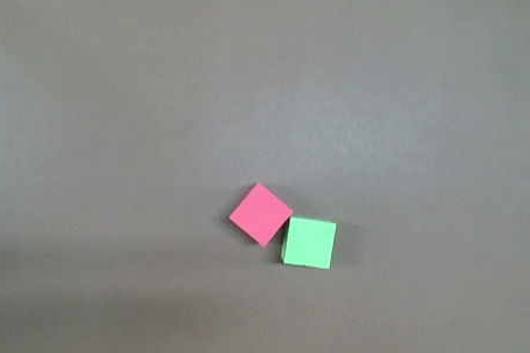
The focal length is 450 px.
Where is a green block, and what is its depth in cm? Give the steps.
Position in the image: (310, 239)
Endpoints: (284, 238), (332, 246)
Apparent size = sqrt((332 - 284)^2 + (246 - 238)^2) = 49 px
True size: about 6.4 cm
Distance = focal length * true size / apparent size = 450 * 6.4 / 49 = 58.8 cm
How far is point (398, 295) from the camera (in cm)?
65.1
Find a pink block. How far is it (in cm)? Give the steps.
Position in the image: (261, 215)
Endpoints: (246, 231), (276, 196)
Apparent size = sqrt((276 - 246)^2 + (231 - 196)^2) = 46 px
True size: about 6.1 cm
Distance = focal length * true size / apparent size = 450 * 6.1 / 46 = 59.7 cm
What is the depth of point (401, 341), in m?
0.656
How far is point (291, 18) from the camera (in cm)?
62.1
